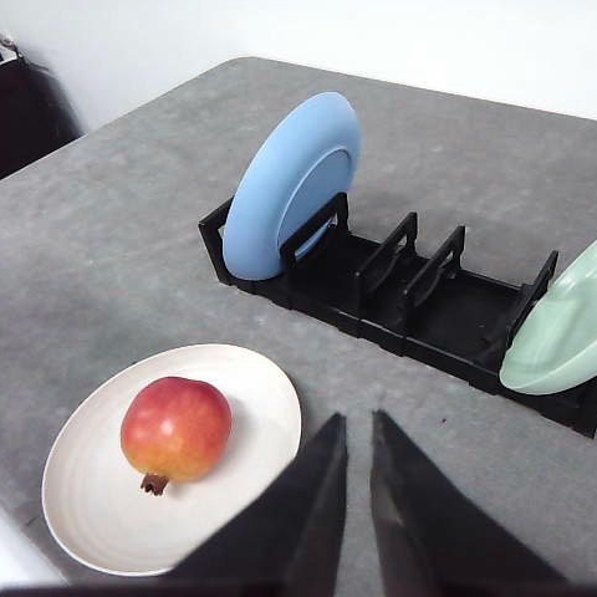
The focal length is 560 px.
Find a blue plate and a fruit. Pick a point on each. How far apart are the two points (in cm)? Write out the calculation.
Blue plate: pixel (304, 164), depth: about 47.2 cm
Fruit: pixel (177, 422), depth: about 39.7 cm
Offset across the image: about 21.5 cm
Depth offset = 47.2 - 39.7 = 7.5 cm
Distance = sqrt(offset across the image^2 + depth offset^2) = sqrt(21.5^2 + 7.5^2) = 22.8 cm
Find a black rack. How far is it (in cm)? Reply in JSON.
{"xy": [450, 317], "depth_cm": 53.0}
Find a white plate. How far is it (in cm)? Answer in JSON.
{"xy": [124, 531], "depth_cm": 41.3}
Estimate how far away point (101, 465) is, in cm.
45.2
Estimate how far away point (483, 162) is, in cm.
73.0
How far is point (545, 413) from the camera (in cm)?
44.8
